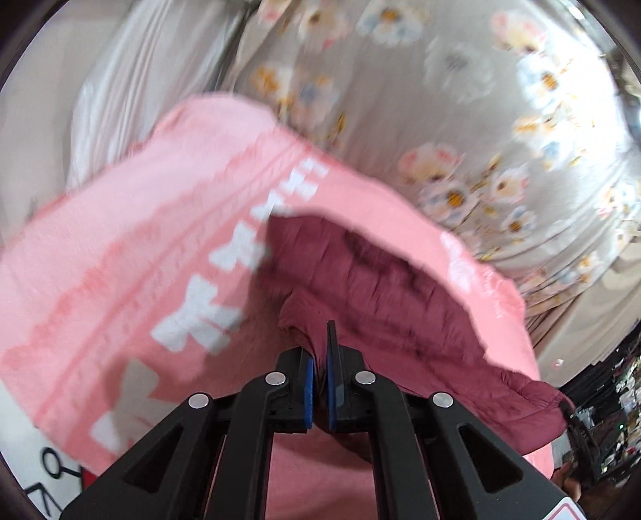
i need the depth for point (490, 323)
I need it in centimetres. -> 64.3 cm
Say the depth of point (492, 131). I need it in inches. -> 21.0 in
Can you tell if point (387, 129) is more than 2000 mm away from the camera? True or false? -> False
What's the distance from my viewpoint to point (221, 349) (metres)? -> 0.263 m
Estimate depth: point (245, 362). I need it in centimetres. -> 26.7 cm
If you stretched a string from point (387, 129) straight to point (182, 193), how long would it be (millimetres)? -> 580 mm
